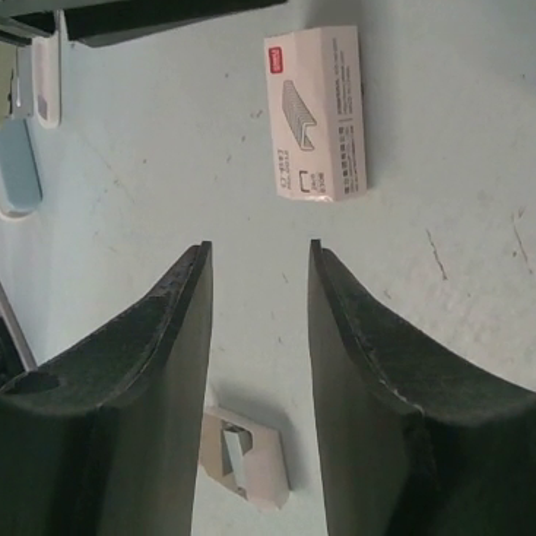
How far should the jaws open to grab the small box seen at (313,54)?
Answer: 3.0 cm
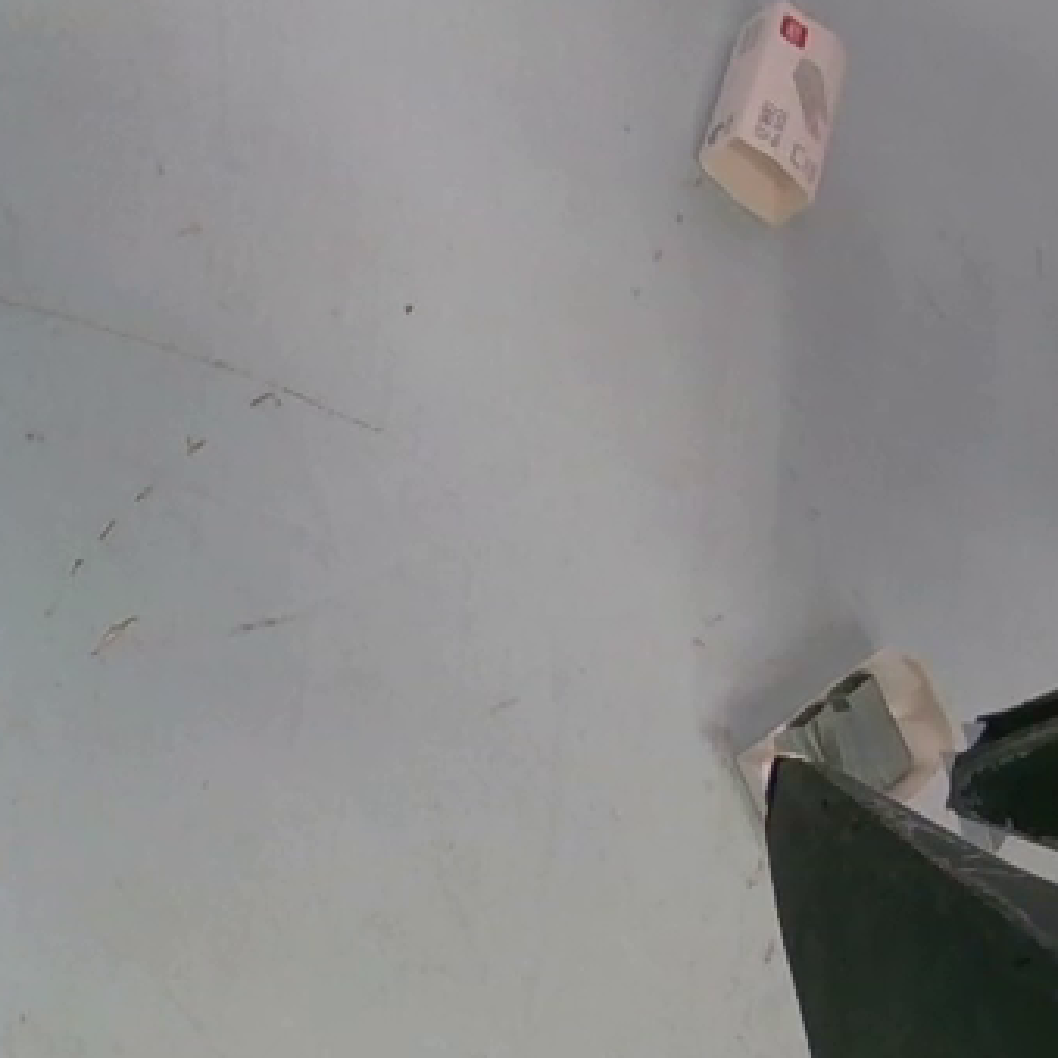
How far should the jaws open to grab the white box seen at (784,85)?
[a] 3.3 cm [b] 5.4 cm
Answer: a
